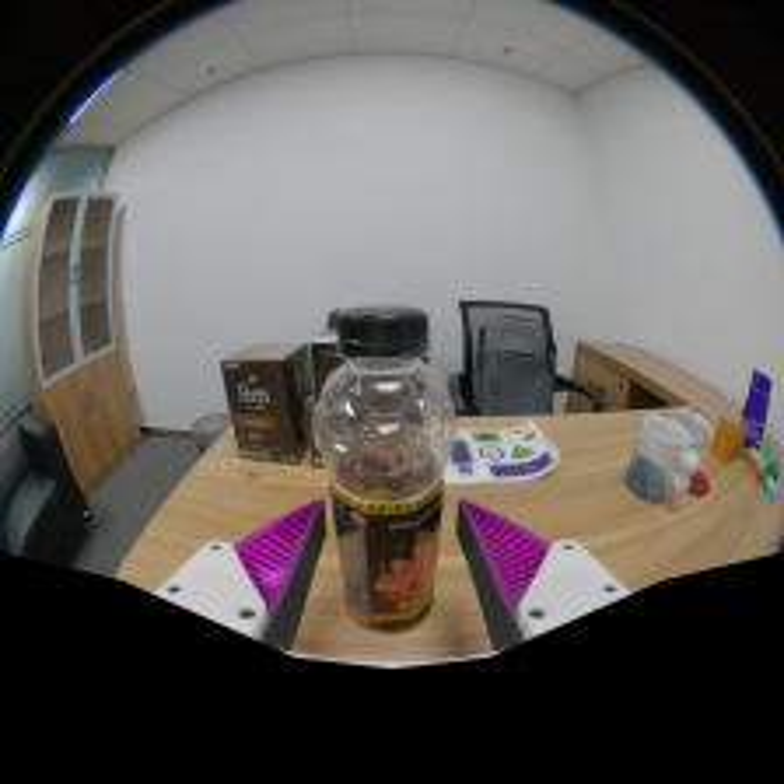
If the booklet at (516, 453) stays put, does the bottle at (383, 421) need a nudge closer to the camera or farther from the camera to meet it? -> Farther
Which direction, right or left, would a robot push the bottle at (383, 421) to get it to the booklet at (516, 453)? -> Right
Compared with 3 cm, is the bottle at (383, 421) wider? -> Yes
